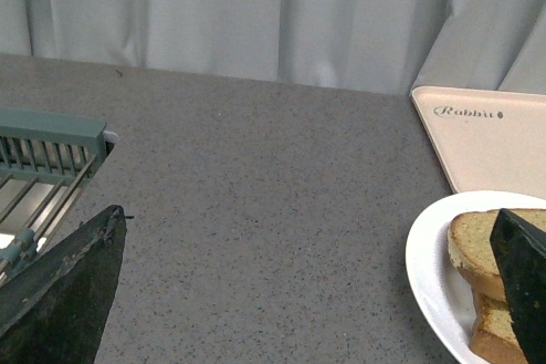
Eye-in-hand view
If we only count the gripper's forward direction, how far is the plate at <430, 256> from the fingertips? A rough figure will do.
8 in
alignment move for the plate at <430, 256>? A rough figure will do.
Right 5 in and down 8 in
